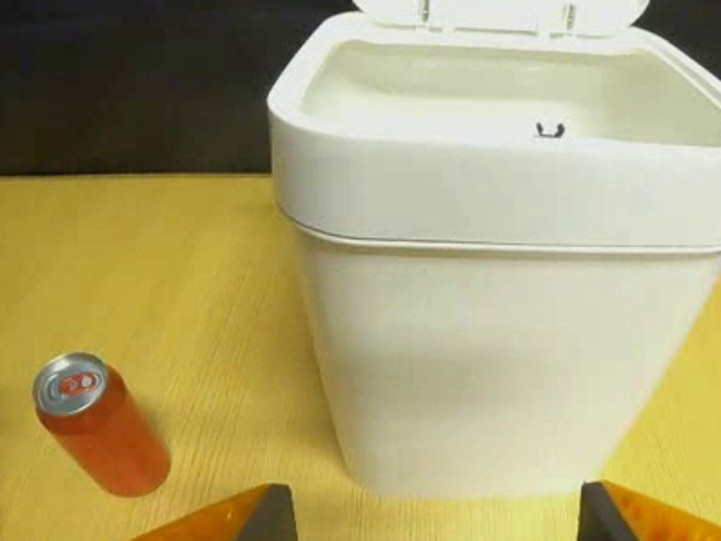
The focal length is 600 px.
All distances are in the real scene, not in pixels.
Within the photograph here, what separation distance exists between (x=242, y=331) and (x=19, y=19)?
0.440 metres

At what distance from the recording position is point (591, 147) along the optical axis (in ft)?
0.582

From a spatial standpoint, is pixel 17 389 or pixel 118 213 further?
pixel 118 213

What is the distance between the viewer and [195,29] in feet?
1.653

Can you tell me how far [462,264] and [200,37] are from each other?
0.437 meters

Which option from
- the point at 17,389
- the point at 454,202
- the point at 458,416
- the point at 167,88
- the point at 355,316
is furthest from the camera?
the point at 167,88

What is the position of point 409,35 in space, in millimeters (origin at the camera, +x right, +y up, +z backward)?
(27, 164, -333)

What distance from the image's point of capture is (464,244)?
20.6 centimetres

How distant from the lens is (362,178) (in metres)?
0.193

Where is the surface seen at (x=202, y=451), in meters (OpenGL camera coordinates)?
(-0.121, -0.153, -0.408)

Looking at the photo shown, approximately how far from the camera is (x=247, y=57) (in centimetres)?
53.4

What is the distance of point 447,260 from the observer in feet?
0.703

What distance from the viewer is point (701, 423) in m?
0.391

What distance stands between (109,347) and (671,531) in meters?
0.491

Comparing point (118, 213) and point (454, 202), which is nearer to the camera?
point (454, 202)

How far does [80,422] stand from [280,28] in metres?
0.415

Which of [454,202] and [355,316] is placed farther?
[355,316]

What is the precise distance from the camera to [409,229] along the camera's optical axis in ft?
0.669

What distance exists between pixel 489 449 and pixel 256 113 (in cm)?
45.9

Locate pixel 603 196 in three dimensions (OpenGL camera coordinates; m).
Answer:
(0.083, 0.028, -0.187)

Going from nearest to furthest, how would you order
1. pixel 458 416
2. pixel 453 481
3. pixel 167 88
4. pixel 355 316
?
pixel 355 316 < pixel 458 416 < pixel 453 481 < pixel 167 88

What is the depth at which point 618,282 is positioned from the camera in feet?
0.707

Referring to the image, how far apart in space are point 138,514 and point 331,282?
10.81 inches
